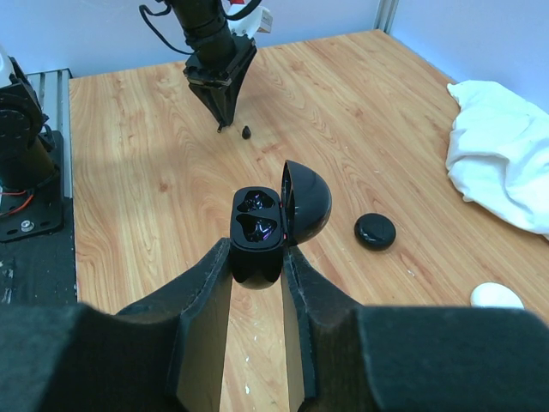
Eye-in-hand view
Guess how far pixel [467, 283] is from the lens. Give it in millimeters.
Its depth is about 373 mm.
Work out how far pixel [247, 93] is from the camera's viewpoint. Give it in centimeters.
Close to 61.1 cm.
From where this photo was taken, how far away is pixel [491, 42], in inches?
It's roughly 23.8 in from the lens.
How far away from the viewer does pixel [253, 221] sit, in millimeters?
It's 133 mm away.
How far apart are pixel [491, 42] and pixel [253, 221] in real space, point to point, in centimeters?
It's about 69.3 cm.
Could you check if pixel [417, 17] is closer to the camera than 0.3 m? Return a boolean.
false
